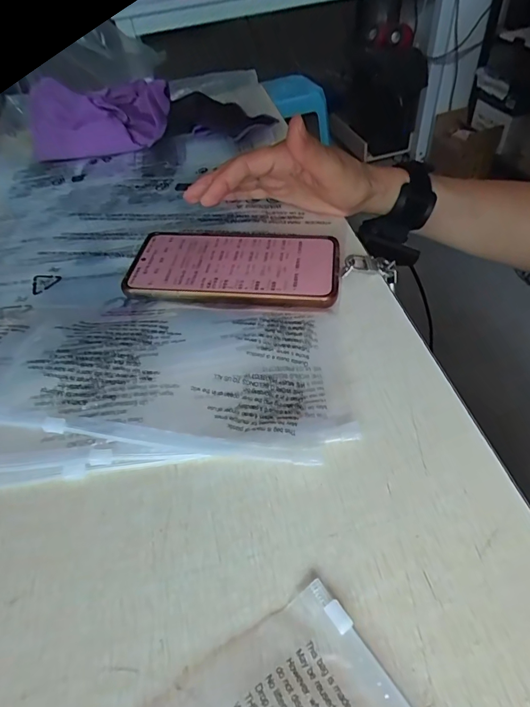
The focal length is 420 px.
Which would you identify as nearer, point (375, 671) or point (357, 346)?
point (375, 671)

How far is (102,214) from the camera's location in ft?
1.362

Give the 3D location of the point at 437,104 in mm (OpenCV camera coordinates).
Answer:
(731, -1056, 1763)

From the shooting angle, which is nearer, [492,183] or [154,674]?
[154,674]

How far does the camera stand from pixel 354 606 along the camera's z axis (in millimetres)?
181

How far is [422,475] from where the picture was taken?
0.217 m

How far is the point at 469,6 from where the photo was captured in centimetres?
155.3

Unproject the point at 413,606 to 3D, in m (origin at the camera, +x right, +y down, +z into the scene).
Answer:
(0.064, 0.109, 0.180)

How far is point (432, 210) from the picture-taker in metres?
0.366

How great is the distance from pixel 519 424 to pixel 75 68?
115.9cm

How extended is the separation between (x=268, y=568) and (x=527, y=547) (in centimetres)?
11.9

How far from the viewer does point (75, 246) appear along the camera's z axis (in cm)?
38.0

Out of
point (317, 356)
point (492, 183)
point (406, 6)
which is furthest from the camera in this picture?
point (406, 6)

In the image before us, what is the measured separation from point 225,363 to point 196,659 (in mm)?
151

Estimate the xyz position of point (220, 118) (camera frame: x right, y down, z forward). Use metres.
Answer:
(-0.057, -0.300, 0.533)

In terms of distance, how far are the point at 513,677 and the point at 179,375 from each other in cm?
20.9

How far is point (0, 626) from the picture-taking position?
0.621 feet

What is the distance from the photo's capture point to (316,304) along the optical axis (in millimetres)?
298

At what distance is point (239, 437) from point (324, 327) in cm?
9.7

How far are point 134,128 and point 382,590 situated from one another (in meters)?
0.518

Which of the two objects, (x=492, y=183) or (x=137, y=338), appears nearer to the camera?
(x=137, y=338)

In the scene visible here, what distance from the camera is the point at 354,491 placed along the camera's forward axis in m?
0.215

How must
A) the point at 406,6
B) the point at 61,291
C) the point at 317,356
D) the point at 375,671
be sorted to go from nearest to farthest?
1. the point at 375,671
2. the point at 317,356
3. the point at 61,291
4. the point at 406,6
